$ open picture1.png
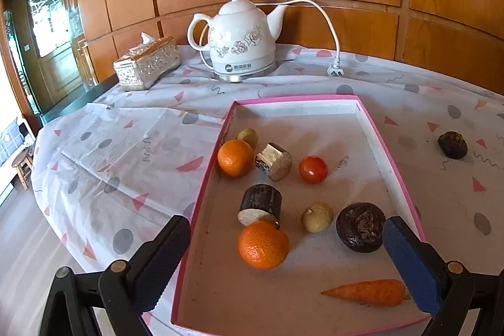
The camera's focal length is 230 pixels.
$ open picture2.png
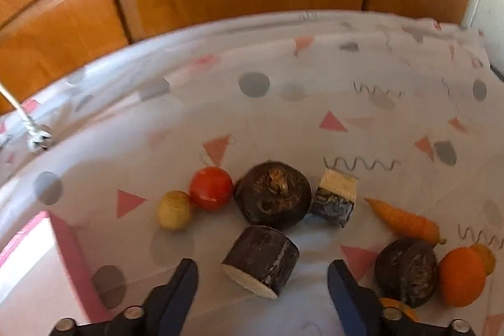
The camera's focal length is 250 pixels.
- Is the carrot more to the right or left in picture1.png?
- right
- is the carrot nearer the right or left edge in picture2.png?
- right
